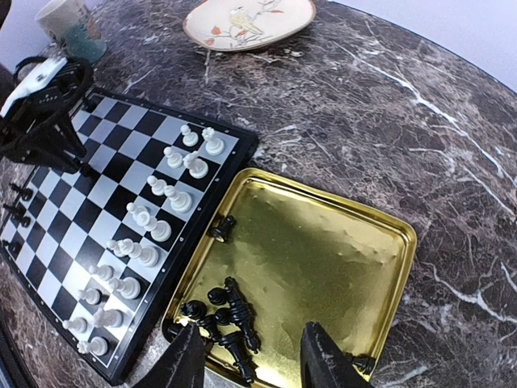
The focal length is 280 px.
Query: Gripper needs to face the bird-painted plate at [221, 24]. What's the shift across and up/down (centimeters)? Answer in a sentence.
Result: The alignment correction needed for the bird-painted plate in the gripper's frame is 4.8 cm to the left and 16.4 cm up.
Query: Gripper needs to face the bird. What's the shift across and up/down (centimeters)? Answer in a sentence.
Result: The alignment correction needed for the bird in the gripper's frame is 2.0 cm to the left and 17.6 cm up.
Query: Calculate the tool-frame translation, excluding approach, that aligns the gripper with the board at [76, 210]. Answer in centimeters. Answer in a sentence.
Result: The alignment correction needed for the board at [76, 210] in the end effector's frame is 19.6 cm to the left and 4.4 cm down.
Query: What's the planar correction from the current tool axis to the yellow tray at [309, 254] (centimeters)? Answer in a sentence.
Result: To center the yellow tray at [309, 254] on the tool axis, the gripper moves 4.9 cm to the right and 5.7 cm down.
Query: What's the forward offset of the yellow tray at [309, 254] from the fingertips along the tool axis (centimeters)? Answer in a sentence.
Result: The approach-axis offset between the TCP and the yellow tray is 12.3 cm.
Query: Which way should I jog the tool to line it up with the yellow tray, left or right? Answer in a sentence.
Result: Relative to the end effector, the yellow tray falls on the right.
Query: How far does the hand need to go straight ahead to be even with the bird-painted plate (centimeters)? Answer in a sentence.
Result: To be level with the bird-painted plate, the gripper must still advance 39.2 cm.
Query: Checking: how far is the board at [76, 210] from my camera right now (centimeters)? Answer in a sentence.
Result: The depth of the board is 26.7 cm.
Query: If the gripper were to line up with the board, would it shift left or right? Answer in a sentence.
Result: Relative to the end effector, the board falls on the left.
